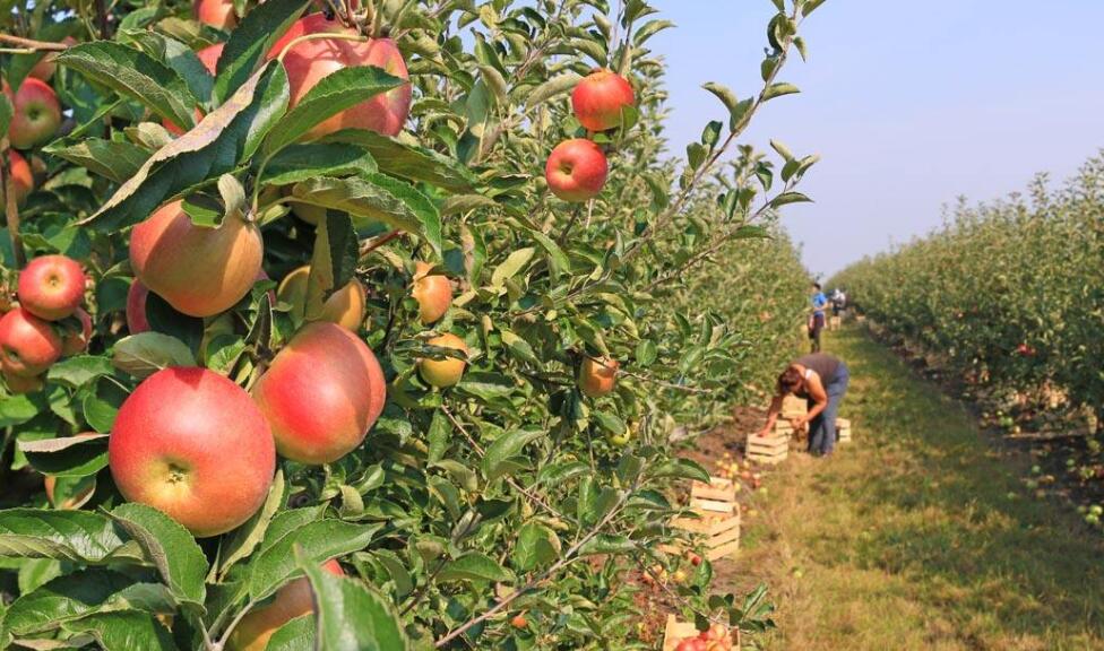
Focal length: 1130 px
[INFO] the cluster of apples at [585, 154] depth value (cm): 110.2
